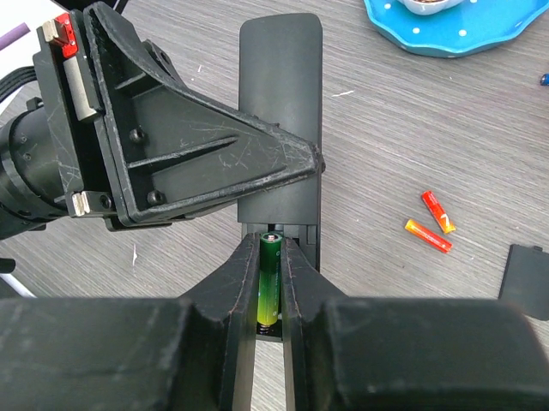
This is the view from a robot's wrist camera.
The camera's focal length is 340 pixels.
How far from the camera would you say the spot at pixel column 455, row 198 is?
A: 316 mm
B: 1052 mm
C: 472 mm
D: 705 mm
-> A
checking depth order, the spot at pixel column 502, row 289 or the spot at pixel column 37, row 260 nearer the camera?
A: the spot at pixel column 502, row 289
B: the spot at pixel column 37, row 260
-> A
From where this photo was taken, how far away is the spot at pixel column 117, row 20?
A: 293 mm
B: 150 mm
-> B
